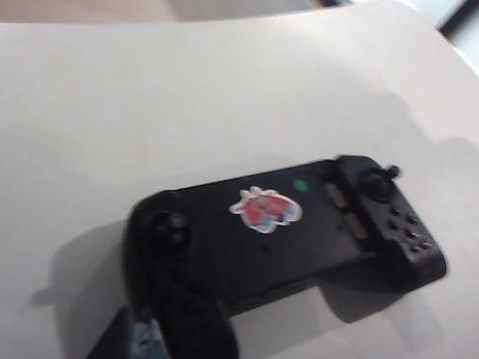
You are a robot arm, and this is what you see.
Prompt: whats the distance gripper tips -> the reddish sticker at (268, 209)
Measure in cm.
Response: The Euclidean distance from the gripper fingertips to the reddish sticker at (268, 209) is 22.1 centimetres.

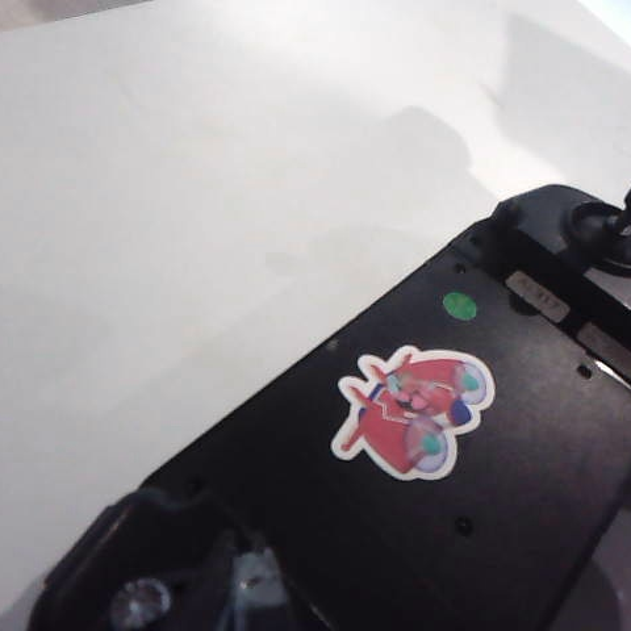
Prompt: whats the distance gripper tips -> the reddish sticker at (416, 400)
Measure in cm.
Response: The Euclidean distance from the gripper fingertips to the reddish sticker at (416, 400) is 7.3 centimetres.

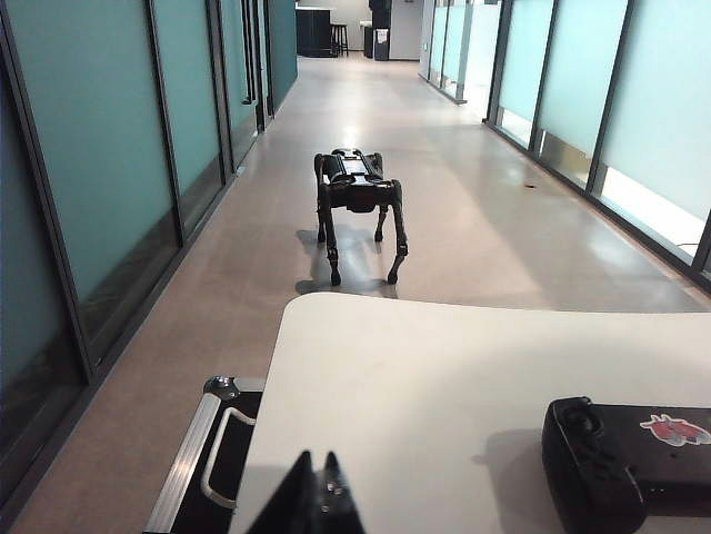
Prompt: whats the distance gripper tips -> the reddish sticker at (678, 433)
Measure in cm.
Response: The Euclidean distance from the gripper fingertips to the reddish sticker at (678, 433) is 39.4 centimetres.

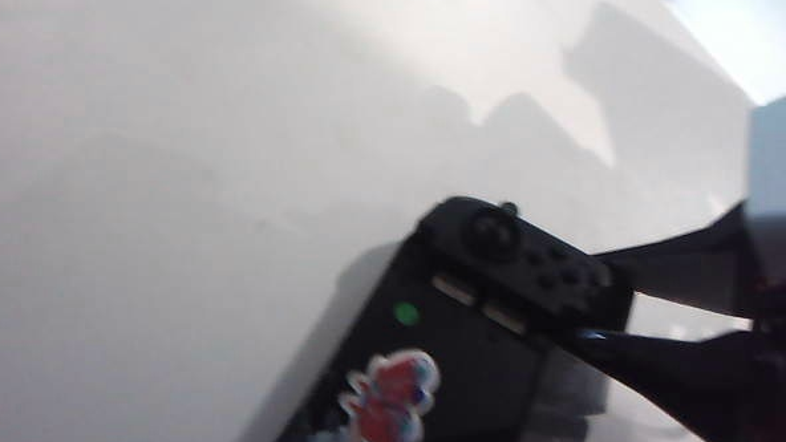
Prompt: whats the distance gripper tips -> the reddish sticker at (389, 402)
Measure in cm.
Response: The Euclidean distance from the gripper fingertips to the reddish sticker at (389, 402) is 15.2 centimetres.

